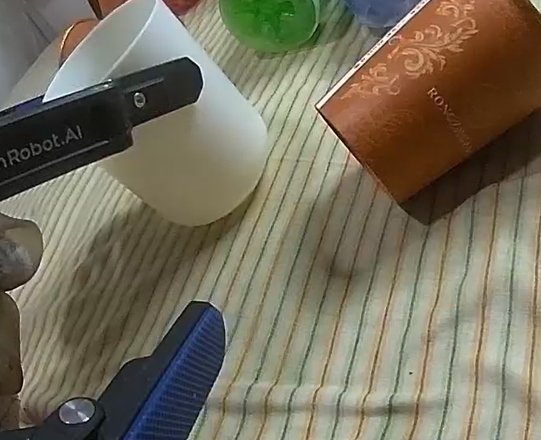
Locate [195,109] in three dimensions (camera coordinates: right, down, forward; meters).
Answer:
(-0.033, -0.045, 0.211)

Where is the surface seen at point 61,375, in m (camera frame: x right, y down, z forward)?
(-0.117, 0.084, 0.255)

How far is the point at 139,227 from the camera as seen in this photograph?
29.3cm

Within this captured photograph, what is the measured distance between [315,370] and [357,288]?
3.8cm

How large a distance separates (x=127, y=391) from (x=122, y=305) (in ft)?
0.602

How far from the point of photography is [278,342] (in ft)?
0.681

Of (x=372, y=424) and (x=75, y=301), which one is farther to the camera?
(x=75, y=301)

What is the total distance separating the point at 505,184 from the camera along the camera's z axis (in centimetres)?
19.5

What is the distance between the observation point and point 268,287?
8.91 inches

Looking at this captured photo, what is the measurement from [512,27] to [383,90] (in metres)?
0.054

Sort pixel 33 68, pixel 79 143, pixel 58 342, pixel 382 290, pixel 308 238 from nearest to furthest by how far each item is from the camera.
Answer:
pixel 79 143
pixel 382 290
pixel 308 238
pixel 58 342
pixel 33 68

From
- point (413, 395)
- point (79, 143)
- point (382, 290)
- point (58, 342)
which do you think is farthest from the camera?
point (58, 342)

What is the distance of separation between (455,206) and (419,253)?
2.6cm

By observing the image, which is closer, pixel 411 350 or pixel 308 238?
pixel 411 350

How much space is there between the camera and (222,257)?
0.819ft

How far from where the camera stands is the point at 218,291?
0.783 feet

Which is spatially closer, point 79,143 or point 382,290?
point 79,143

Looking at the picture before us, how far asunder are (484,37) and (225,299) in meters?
0.157

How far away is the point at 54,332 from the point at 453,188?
231 millimetres

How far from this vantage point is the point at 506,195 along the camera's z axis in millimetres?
193

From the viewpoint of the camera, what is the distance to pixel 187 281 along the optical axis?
251 millimetres

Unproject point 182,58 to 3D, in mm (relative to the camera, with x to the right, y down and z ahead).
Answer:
(-36, -60, 190)

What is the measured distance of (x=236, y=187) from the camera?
244 millimetres
